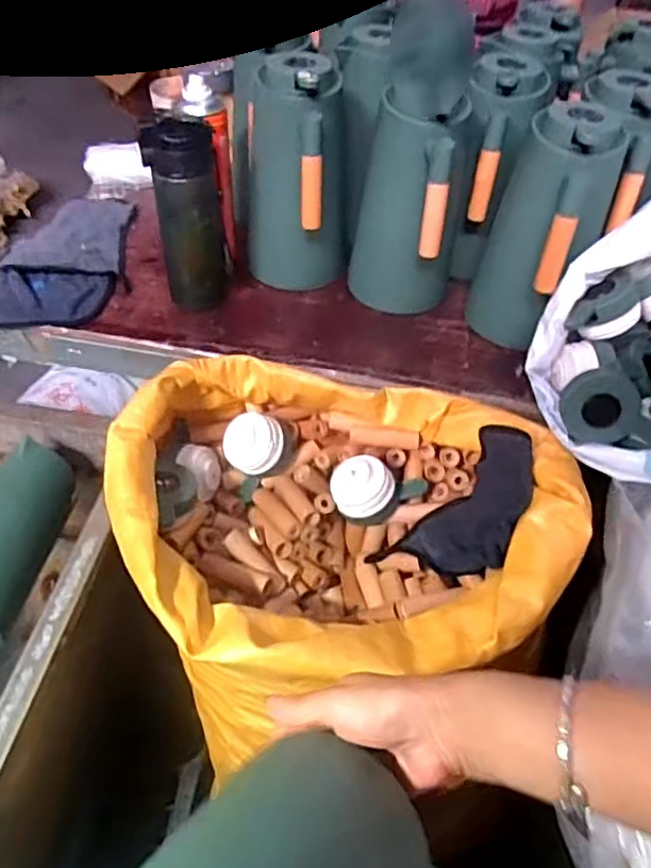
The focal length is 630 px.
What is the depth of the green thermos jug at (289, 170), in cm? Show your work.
Opposite edges: (297, 52), (297, 292)
True span: about 29.0 cm
Span in pixels = 292 - 52 = 240 px
Distance = focal length * true span / span in pixels = 630 * 29.0 / 240 = 76.1 cm
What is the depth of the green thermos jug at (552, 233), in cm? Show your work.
Opposite edges: (591, 103), (501, 347)
True span: about 29.1 cm
Span in pixels = sqrt((591 - 501)^2 + (347 - 103)^2) = 260 px
Distance = focal length * true span / span in pixels = 630 * 29.1 / 260 = 70.5 cm
